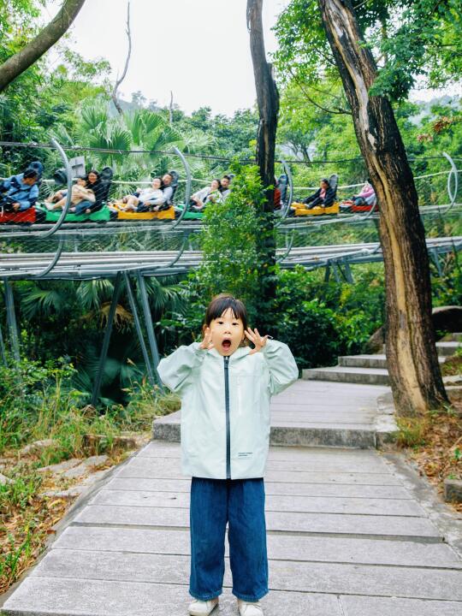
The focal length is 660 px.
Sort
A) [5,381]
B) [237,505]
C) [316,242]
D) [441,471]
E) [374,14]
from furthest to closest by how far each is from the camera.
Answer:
[316,242] → [5,381] → [374,14] → [441,471] → [237,505]

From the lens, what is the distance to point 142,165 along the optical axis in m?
19.4

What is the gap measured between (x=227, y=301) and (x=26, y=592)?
4.80ft

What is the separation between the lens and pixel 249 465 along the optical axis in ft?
8.36

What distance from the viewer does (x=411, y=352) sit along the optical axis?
236 inches

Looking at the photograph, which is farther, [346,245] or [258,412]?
[346,245]

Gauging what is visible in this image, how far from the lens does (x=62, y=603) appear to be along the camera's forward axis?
2639mm

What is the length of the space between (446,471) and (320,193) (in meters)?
9.34

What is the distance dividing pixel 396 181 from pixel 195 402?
4044 millimetres

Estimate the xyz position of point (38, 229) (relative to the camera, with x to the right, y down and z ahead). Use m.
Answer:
(-2.77, -1.13, 9.55)

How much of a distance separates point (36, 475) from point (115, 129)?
15386 millimetres

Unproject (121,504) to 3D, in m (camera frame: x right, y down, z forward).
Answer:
(-0.66, 1.18, 3.96)

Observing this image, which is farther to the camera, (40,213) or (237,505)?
(40,213)

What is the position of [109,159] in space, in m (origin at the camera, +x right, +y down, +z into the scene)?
(-3.44, -4.18, 18.66)

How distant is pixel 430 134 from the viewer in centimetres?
1530

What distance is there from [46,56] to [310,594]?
2128cm

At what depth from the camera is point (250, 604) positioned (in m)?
2.55

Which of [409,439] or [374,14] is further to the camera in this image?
[374,14]

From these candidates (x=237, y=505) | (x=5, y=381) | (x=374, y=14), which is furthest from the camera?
(x=5, y=381)

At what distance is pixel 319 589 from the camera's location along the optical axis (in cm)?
283

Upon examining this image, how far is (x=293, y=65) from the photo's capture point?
11.0 meters

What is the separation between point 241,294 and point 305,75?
4.43 metres

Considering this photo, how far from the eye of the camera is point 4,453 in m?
6.46
